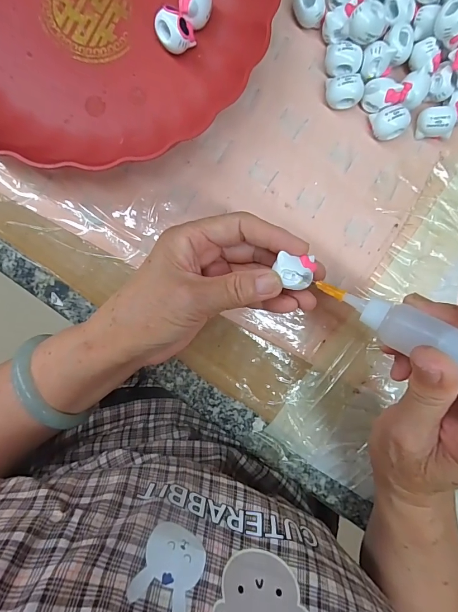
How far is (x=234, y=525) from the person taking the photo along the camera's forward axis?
0.659 ft

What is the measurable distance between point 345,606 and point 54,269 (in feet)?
0.910

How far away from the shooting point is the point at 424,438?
0.561ft

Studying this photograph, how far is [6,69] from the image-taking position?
238 mm

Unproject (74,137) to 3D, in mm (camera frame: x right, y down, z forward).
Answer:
(-110, -119, 243)

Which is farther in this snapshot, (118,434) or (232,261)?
(118,434)

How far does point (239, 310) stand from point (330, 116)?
16.4cm

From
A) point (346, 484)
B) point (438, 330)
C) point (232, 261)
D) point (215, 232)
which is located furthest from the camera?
point (346, 484)

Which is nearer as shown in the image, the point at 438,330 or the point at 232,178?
the point at 438,330

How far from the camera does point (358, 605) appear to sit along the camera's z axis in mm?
188

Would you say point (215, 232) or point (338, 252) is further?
point (338, 252)

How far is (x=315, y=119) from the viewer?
260 millimetres

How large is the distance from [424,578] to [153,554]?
19.0 cm

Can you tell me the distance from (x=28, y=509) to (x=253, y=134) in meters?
0.274

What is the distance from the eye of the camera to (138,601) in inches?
6.09

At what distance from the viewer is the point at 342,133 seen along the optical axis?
26.3 centimetres

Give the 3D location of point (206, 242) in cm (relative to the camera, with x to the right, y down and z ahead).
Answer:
(-1.4, -3.8, 20.7)

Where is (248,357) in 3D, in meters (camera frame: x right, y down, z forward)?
(0.015, 0.040, 0.267)

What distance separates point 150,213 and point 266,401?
170 mm

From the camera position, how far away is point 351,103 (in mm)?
253

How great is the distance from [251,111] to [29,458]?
342 mm

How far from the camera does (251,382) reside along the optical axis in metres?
0.270

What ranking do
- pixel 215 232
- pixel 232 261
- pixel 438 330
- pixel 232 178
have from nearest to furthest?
pixel 438 330, pixel 215 232, pixel 232 261, pixel 232 178
